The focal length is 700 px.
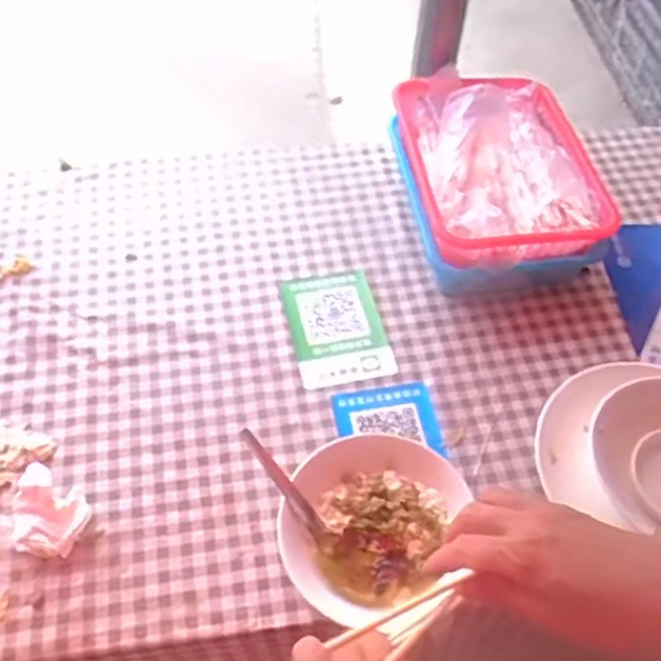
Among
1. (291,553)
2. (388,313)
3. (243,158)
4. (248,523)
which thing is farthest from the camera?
(243,158)

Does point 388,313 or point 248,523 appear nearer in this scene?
point 248,523

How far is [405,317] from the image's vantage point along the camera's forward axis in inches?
30.38

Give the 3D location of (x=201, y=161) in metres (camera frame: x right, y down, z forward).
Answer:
(-0.167, -0.219, 0.902)

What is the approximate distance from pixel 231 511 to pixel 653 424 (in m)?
0.401

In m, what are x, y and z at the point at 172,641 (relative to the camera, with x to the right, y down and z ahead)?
(-0.129, 0.253, 0.567)

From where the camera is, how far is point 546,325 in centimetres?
77.6

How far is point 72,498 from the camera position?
610mm

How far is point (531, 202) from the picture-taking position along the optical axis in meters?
0.777

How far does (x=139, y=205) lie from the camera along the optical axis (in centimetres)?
84.9

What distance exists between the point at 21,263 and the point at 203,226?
20.7cm

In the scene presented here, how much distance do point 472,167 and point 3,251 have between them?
1.770 feet

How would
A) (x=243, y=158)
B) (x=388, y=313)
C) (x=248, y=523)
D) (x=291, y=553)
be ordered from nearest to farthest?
(x=291, y=553)
(x=248, y=523)
(x=388, y=313)
(x=243, y=158)

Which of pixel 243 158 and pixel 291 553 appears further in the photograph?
pixel 243 158

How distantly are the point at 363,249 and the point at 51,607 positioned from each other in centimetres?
48.8

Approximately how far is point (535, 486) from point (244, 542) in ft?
0.913

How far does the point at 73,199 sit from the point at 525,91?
579 millimetres

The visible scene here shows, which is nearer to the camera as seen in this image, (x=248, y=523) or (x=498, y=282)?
(x=248, y=523)

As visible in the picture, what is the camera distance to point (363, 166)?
2.925 ft

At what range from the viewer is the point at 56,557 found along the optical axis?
0.595 metres

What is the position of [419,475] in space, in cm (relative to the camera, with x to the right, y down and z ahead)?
(8.0, 12.9, 62.3)

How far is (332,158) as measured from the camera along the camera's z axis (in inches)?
35.62

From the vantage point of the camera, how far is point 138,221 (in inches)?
32.80
